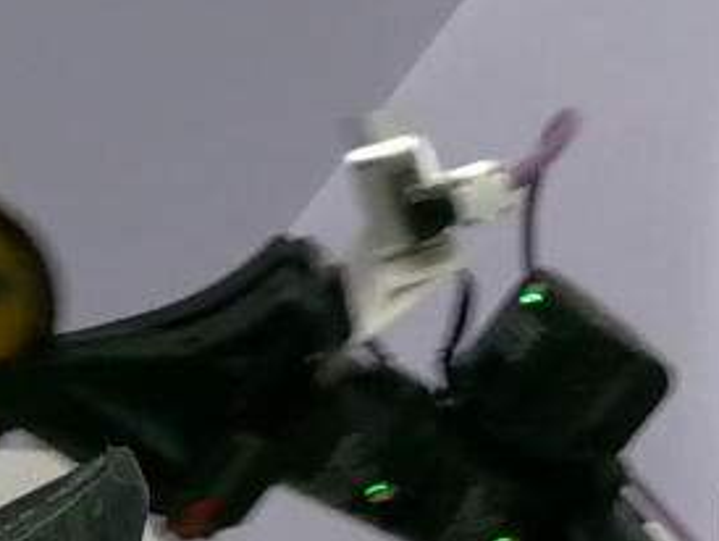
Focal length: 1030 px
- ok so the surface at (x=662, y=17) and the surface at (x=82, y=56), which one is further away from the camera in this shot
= surface at (x=662, y=17)
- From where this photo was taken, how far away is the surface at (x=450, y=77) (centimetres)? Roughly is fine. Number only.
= 116
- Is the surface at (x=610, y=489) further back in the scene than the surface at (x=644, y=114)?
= no
